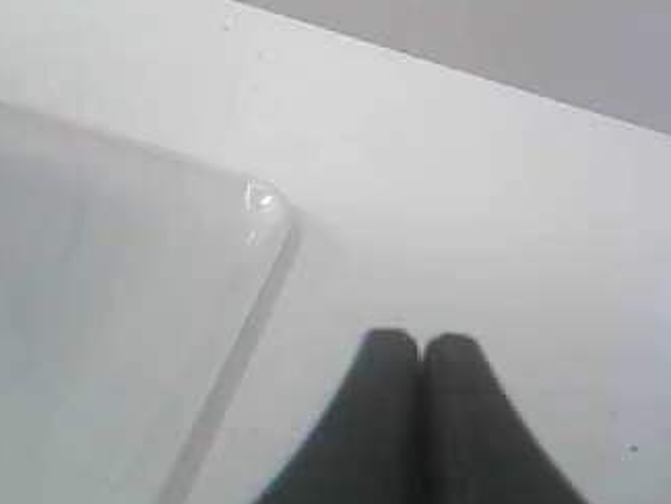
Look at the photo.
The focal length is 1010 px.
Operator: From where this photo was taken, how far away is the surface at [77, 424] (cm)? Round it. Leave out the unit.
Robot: 37
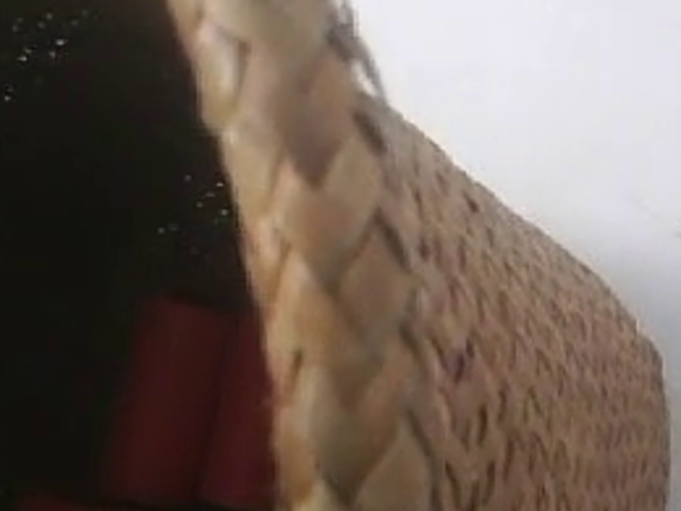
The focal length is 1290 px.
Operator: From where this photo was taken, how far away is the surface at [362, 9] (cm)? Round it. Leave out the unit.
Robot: 39
